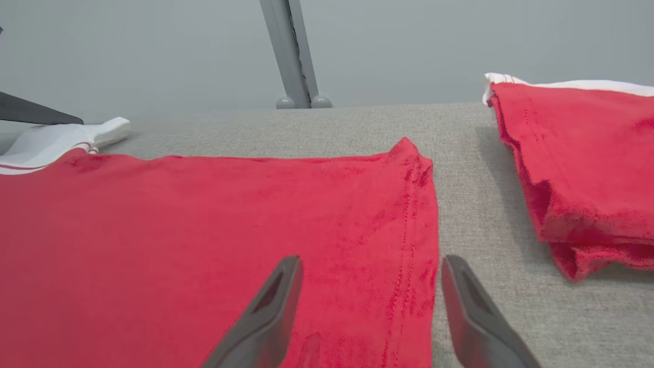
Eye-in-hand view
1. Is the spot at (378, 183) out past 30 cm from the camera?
Nope
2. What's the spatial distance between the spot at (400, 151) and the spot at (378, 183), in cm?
2.6 cm
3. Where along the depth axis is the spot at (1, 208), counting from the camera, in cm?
26.0 cm
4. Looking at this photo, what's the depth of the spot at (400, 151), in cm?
20.8 cm
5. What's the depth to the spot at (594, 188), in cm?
12.7 cm
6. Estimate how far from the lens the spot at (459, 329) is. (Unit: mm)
77 mm
